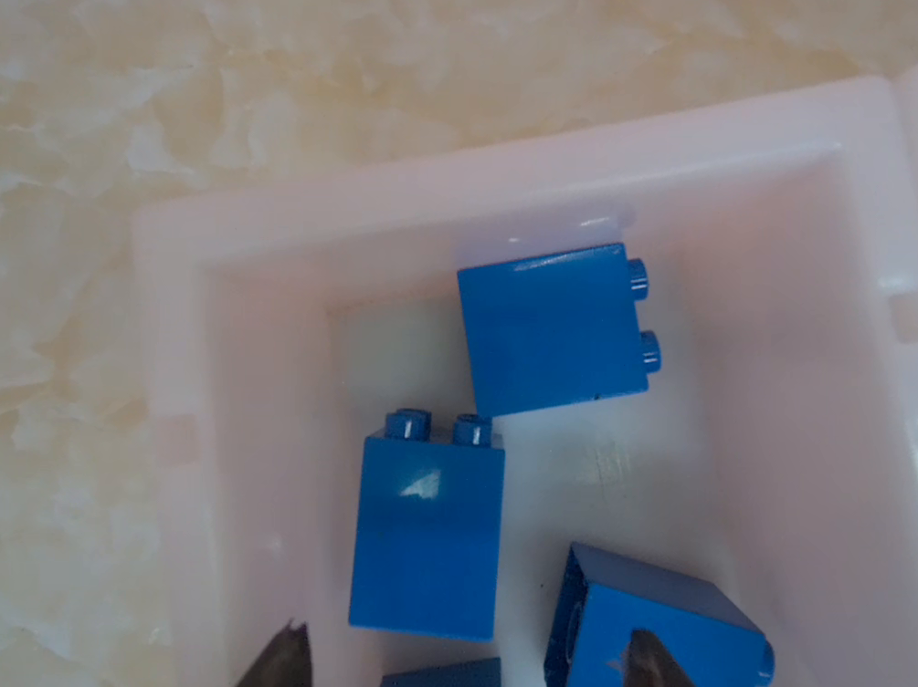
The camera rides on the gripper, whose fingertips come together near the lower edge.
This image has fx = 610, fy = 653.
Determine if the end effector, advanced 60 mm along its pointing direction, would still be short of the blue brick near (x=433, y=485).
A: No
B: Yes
A
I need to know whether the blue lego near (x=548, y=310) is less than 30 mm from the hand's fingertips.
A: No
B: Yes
A
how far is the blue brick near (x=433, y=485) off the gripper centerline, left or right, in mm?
8 mm to the left.
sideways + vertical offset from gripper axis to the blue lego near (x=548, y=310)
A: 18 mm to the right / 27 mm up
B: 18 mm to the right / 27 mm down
A
